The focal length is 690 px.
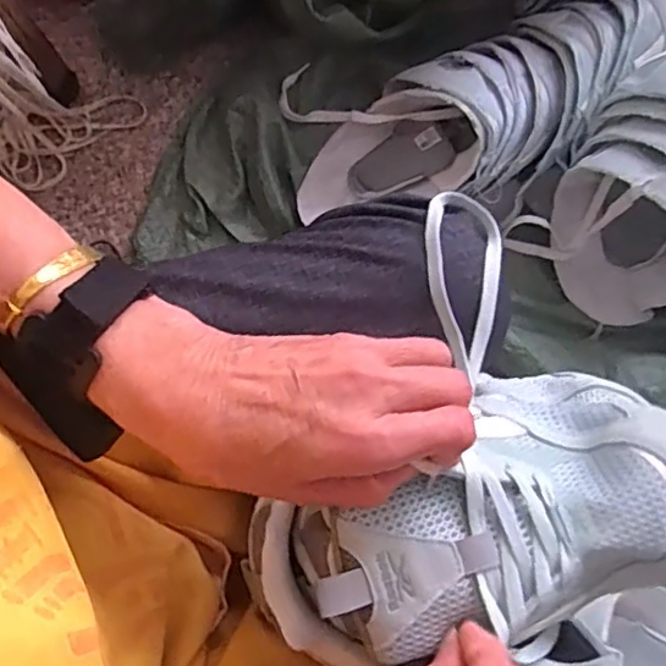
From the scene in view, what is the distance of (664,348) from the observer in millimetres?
808

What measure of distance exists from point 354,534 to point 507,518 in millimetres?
74

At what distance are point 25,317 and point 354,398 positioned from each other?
135mm

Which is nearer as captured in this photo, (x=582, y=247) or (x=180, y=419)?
(x=180, y=419)

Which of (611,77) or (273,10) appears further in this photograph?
(273,10)

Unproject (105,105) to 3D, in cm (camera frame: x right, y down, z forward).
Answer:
(-29.4, -29.4, 86.8)

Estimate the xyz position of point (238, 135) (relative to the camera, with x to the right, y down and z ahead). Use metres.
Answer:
(-0.114, -0.240, 0.820)

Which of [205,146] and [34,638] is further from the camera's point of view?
[205,146]

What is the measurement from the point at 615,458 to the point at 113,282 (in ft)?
0.848

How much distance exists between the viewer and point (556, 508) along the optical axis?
343 mm

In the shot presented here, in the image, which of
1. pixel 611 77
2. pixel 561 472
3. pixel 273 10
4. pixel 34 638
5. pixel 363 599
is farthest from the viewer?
pixel 273 10

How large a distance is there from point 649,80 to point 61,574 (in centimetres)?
66.6

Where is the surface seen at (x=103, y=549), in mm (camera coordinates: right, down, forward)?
(-111, 104, 339)

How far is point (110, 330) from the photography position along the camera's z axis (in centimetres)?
28.0

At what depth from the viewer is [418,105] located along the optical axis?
0.788m

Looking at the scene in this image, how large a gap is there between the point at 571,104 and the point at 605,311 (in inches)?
9.38

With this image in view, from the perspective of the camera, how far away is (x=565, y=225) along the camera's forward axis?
30.98 inches

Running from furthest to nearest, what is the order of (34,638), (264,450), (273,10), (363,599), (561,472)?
(273,10) > (561,472) > (363,599) > (264,450) > (34,638)

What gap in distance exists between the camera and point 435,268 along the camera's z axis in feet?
1.174

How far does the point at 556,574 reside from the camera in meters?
0.332

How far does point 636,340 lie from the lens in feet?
2.652

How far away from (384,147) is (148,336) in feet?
1.958

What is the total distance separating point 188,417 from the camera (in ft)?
0.921
